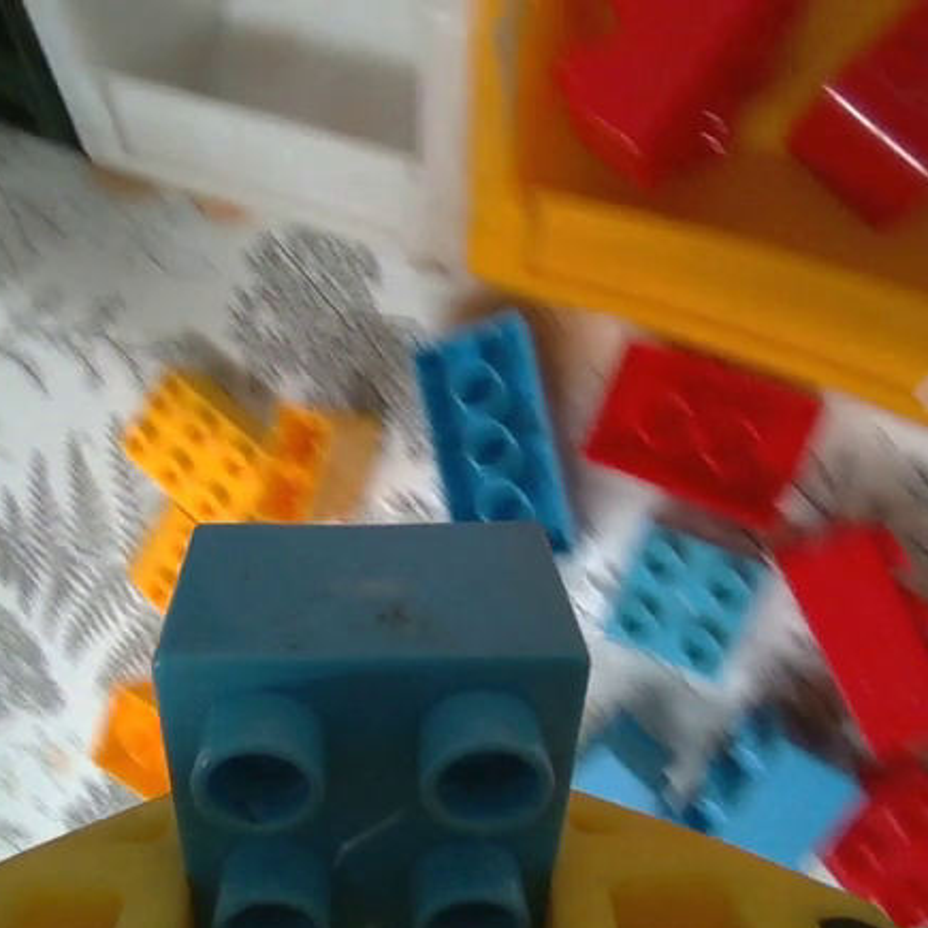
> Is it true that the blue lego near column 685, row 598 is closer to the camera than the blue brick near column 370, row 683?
no
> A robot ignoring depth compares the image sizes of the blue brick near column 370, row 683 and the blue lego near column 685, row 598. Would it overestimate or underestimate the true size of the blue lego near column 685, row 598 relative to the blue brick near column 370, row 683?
underestimate
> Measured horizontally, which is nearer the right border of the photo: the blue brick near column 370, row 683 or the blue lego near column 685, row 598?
the blue lego
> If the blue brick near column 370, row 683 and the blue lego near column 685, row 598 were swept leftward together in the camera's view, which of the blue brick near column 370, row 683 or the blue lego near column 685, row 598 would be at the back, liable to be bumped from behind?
the blue lego
